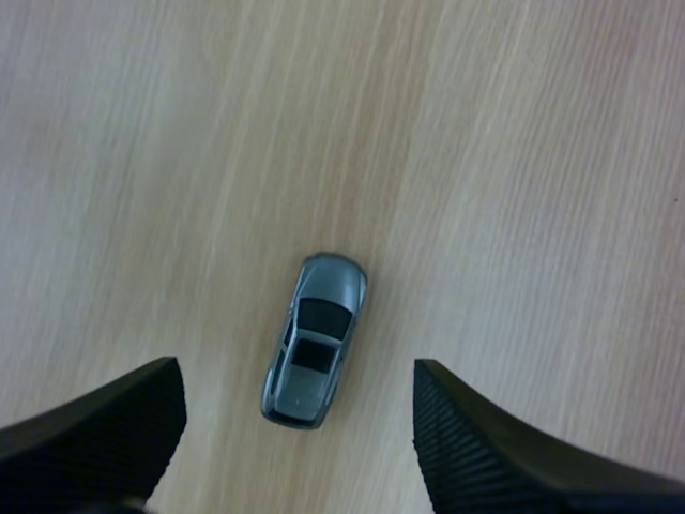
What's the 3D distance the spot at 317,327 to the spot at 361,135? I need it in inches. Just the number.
3.1
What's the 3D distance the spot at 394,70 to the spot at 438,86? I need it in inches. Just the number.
0.7
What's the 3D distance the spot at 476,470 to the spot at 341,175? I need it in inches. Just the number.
4.8
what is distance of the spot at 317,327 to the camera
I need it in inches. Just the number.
5.9
